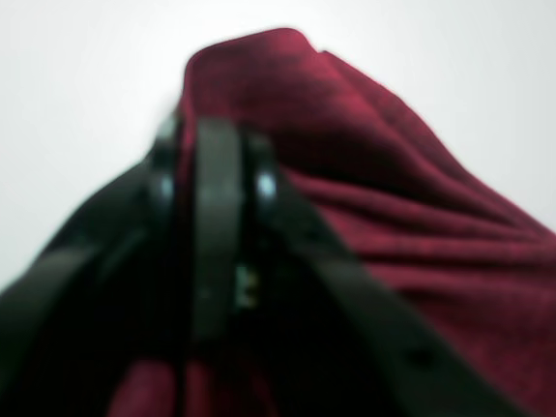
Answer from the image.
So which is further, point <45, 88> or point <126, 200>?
Point <45, 88> sits farther back.
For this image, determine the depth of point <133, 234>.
It's about 9 cm away.
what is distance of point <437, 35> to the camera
Approximately 16 cm.
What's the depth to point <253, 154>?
Looks like 11 cm.
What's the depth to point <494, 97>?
Depth: 16 cm.
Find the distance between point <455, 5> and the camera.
Maybe 16 cm.
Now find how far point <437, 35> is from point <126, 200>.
~11 cm
